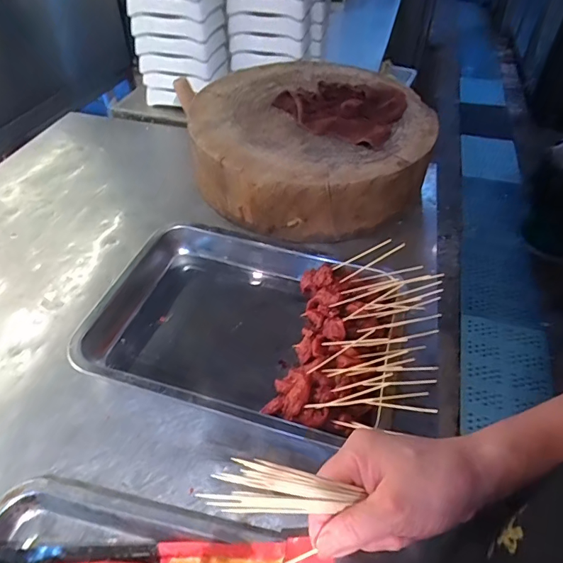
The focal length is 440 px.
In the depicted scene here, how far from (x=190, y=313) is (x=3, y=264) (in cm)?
29.0

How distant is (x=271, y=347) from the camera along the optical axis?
532 millimetres

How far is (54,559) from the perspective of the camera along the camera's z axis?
0.365 meters

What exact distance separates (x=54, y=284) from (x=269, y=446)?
36.4cm

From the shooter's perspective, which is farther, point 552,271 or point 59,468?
point 552,271

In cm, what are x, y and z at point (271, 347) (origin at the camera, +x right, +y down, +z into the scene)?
(-1.2, 8.1, 53.2)

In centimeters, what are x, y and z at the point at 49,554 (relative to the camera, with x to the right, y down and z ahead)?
(-19.3, 22.8, 36.2)

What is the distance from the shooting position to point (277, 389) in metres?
0.491

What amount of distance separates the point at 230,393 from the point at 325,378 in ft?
0.377

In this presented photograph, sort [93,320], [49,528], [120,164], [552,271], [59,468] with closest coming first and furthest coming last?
[49,528] < [59,468] < [93,320] < [120,164] < [552,271]

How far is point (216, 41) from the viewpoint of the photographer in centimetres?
87.1

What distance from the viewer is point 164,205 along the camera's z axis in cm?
96.4

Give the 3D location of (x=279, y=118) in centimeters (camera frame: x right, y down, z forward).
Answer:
(-0.4, -25.5, 67.9)

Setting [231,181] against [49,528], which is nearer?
[49,528]

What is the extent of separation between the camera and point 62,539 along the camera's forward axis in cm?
38.2

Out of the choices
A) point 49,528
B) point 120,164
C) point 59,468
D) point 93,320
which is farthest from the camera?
point 120,164

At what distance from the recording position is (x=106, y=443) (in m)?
0.447

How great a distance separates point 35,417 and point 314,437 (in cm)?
29.4

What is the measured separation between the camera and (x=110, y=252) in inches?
25.05

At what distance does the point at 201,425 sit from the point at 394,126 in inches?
19.94

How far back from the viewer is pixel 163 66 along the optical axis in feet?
2.785

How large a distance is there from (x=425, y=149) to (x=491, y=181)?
55.69 inches
